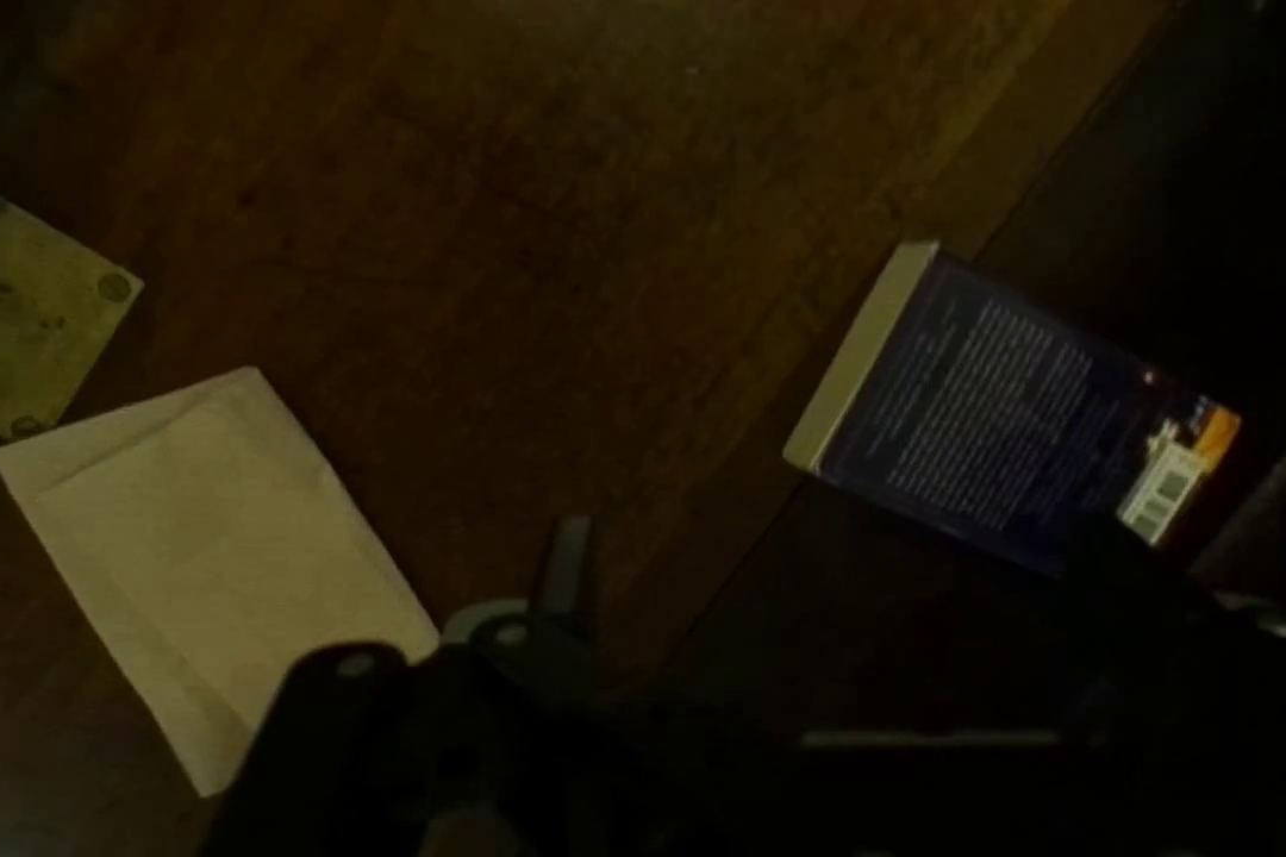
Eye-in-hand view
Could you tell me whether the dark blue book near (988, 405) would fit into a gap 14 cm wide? yes
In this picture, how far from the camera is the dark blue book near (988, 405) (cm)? 35.8 cm
